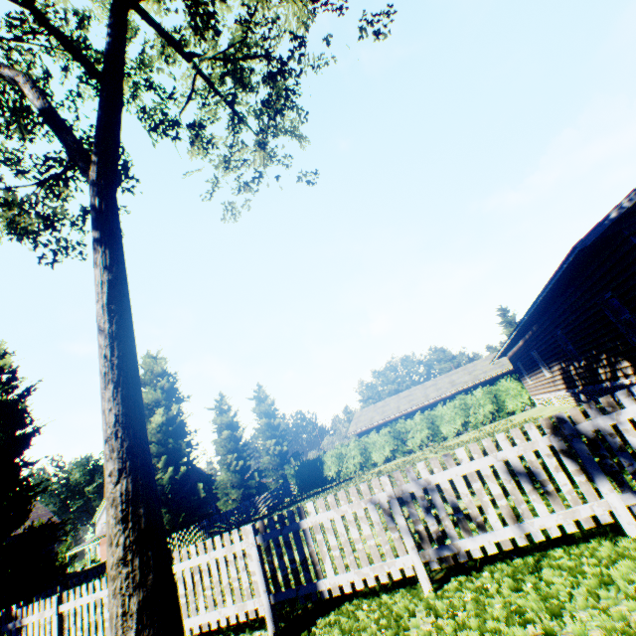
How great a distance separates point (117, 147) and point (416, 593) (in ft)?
31.1

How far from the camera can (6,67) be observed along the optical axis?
7645 mm

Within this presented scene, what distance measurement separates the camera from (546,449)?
4.08 m

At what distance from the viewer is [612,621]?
2.50 metres

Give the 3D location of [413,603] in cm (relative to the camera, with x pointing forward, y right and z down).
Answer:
(400, 121, 360)

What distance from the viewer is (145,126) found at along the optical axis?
37.5ft

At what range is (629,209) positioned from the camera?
303 inches

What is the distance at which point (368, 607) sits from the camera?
430 cm

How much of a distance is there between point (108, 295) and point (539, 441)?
6847mm

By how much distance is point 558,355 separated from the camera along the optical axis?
1509 centimetres

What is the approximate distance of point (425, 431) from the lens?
27.5 meters

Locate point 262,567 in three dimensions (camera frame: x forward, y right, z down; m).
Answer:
(5.04, -0.87, 3.96)

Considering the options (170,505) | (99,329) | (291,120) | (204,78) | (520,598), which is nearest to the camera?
(520,598)

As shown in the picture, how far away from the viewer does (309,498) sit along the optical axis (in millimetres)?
22609

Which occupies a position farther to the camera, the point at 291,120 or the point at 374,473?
the point at 374,473

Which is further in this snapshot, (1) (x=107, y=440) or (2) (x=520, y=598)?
(1) (x=107, y=440)

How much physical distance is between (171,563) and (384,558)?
12.2 ft

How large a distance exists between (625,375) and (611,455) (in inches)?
227

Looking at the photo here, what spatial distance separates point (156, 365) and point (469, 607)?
2475 centimetres

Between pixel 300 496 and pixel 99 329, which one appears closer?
pixel 99 329

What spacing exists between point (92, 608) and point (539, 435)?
8.55m

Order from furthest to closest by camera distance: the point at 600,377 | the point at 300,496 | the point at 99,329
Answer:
the point at 300,496
the point at 600,377
the point at 99,329

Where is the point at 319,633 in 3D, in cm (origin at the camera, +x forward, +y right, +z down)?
(417, 2, 414)
